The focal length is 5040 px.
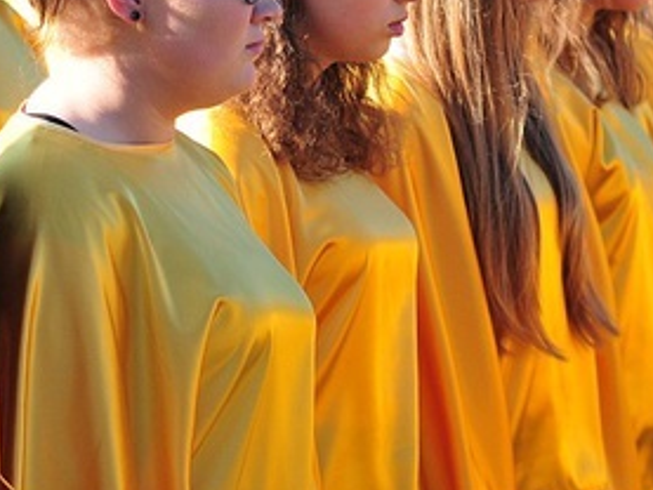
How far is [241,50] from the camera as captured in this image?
779 centimetres

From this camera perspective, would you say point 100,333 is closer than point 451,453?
Yes

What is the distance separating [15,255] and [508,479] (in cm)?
234

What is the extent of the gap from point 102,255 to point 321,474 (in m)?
1.42

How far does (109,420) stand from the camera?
7.35 meters

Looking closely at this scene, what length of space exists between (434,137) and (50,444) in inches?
85.7

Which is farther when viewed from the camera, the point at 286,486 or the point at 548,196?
the point at 548,196

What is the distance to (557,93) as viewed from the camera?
10.4 meters

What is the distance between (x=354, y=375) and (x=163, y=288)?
1327 mm

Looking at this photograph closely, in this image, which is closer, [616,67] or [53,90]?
[53,90]

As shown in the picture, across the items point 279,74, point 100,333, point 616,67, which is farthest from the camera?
point 616,67

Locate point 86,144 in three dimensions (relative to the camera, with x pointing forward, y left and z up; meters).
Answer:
(7.55, 0.36, 0.15)

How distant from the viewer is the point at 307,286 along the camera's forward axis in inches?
342

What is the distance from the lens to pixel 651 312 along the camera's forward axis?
34.5 feet

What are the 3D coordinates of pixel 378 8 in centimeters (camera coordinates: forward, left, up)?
(874, -9, 41)

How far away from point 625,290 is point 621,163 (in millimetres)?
267

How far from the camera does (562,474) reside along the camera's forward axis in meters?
9.71

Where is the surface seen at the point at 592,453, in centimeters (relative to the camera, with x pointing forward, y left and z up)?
(988, -52, -41)

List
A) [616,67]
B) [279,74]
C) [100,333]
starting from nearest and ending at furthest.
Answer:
[100,333], [279,74], [616,67]

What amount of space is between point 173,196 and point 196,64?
0.71 ft

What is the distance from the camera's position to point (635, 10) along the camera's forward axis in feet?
35.8

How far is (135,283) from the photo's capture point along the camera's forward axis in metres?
7.45

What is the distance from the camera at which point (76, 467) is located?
741cm
